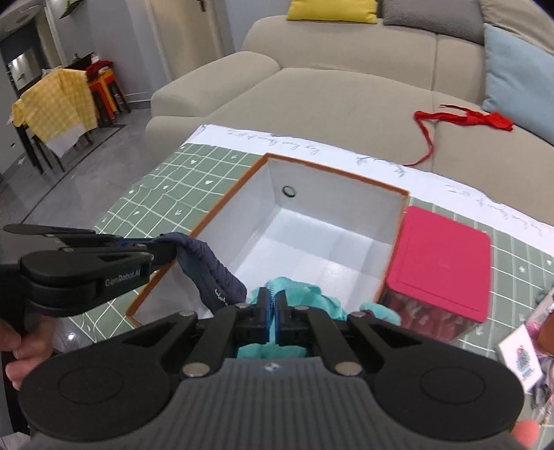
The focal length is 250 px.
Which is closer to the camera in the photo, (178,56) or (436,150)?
(436,150)

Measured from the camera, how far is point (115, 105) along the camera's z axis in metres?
2.114

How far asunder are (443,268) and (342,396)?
0.770ft

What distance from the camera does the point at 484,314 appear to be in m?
0.179

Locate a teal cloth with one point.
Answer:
[294,287]

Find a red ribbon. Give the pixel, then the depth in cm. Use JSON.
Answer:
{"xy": [461, 118], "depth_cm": 56.9}

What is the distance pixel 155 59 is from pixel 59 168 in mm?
1346

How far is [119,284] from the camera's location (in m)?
0.116

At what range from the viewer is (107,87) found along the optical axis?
192.5 cm

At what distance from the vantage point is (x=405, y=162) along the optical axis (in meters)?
0.533

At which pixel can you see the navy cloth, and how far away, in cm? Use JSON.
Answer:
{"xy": [215, 277], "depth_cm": 22.3}

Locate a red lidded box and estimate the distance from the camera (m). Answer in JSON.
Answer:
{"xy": [440, 267], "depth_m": 0.221}

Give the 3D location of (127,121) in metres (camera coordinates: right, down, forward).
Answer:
(-1.409, -1.087, 2.081)

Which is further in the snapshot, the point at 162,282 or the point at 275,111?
the point at 275,111

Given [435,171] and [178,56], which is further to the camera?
[178,56]

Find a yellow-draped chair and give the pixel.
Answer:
(55,104)

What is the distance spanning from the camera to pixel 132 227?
0.485 metres

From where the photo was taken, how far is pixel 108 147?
1791 mm

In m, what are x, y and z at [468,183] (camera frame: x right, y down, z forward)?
(0.448, -0.113, 0.466)

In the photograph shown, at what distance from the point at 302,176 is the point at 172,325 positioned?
326 mm

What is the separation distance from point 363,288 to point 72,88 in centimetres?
244.7

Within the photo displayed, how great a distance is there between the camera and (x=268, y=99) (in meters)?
0.810
